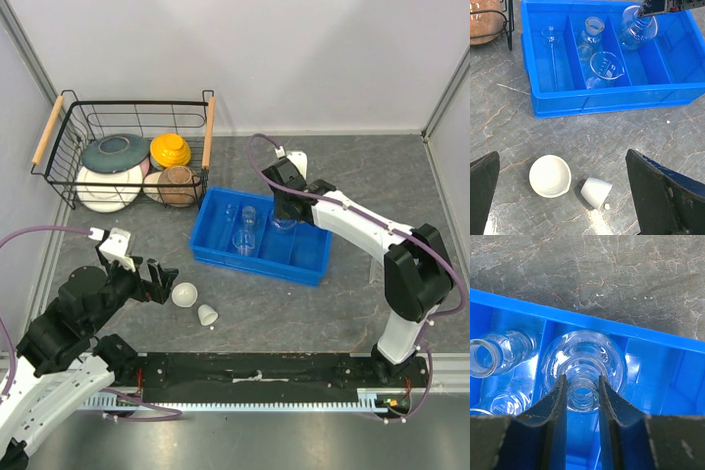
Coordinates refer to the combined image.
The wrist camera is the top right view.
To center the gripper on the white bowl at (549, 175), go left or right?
left
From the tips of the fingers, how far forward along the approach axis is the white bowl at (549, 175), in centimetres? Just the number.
8.5
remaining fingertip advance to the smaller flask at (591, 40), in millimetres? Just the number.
305
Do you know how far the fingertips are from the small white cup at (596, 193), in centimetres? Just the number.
20.3
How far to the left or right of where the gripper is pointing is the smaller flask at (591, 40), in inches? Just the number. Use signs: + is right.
+2.0
